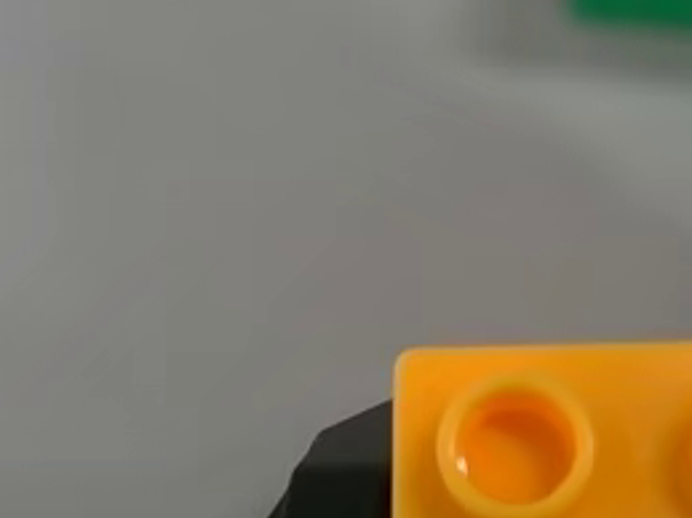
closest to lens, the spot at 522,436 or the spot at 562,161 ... spot at 522,436
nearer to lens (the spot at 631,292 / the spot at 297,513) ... spot at 297,513
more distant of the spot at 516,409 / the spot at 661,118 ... spot at 661,118
